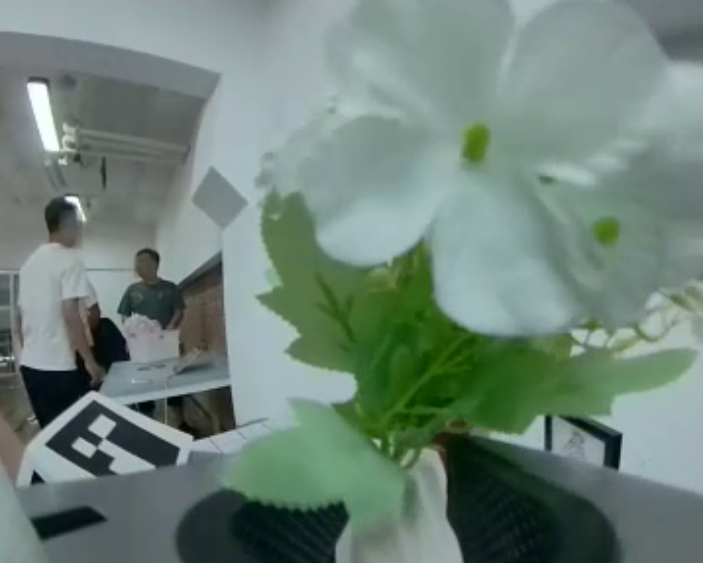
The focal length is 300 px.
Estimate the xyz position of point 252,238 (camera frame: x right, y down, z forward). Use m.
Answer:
(-0.388, -0.167, 1.149)

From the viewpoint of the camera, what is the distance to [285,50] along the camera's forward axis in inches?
41.14

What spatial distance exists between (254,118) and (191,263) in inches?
64.99

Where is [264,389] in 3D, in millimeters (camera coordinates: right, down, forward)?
(-335, 401, 1079)

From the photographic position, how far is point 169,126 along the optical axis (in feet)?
9.291

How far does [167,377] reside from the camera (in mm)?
1379

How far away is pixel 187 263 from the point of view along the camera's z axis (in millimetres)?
2585

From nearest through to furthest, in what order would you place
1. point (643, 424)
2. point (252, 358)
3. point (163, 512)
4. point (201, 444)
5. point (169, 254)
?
point (163, 512) < point (643, 424) < point (201, 444) < point (252, 358) < point (169, 254)

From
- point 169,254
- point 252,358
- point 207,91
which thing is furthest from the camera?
point 169,254

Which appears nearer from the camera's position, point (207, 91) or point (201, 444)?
point (201, 444)

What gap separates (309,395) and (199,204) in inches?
39.82

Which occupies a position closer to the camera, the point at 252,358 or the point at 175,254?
the point at 252,358

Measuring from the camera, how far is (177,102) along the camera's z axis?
8.237 feet

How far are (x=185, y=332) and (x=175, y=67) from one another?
287.8 cm

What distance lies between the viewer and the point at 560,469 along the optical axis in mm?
61

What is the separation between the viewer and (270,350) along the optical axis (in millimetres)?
1113

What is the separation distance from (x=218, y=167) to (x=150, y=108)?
2.447 metres

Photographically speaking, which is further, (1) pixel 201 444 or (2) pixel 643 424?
(1) pixel 201 444

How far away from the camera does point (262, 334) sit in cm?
110.5

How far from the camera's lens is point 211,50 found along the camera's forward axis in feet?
3.833

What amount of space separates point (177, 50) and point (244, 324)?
125.8 cm

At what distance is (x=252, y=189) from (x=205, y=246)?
111.6 cm

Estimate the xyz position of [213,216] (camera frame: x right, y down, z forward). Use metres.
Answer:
(-0.676, -0.311, 1.400)
